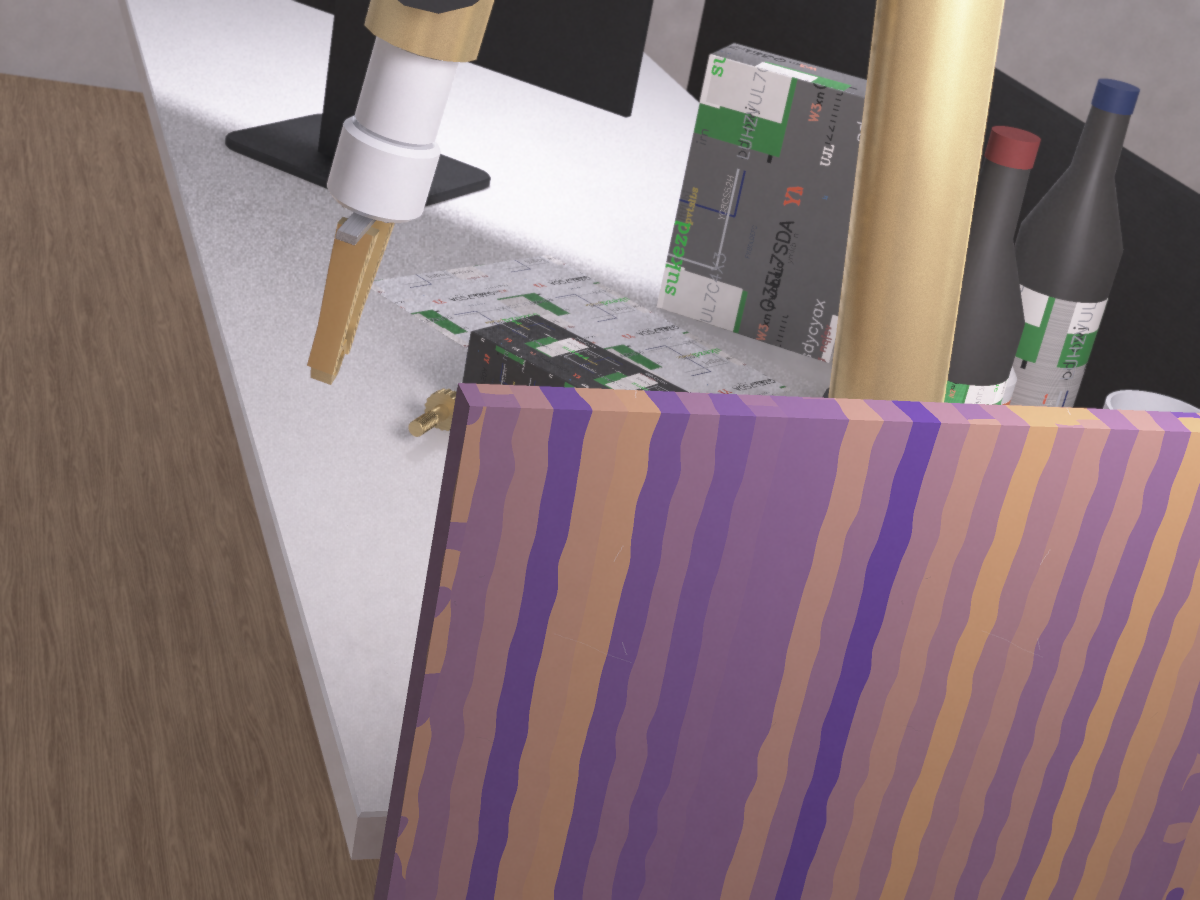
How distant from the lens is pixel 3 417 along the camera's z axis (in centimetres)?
269.8

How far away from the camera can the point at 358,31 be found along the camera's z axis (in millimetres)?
1703

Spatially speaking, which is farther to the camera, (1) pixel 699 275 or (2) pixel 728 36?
(2) pixel 728 36

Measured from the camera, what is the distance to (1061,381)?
1.360 m

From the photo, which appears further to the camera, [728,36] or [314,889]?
[728,36]

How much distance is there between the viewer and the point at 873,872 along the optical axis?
2.879 feet

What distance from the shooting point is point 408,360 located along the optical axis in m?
1.394

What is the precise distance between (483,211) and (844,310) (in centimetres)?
74.9

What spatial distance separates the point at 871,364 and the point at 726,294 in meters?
0.536

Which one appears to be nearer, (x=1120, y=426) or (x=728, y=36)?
(x=1120, y=426)

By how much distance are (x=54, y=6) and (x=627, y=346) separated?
3021 millimetres

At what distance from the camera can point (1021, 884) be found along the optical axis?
912 millimetres

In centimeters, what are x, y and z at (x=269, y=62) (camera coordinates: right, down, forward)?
(-36.8, -43.2, 205.0)

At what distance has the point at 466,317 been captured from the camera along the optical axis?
4.890 feet

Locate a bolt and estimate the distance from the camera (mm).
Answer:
(435, 413), 1274 mm

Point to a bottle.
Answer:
(1071, 257)

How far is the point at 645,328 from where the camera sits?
1540mm

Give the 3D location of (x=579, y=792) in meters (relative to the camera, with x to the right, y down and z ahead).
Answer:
(-0.009, 0.149, 0.800)

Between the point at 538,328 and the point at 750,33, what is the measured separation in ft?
4.787
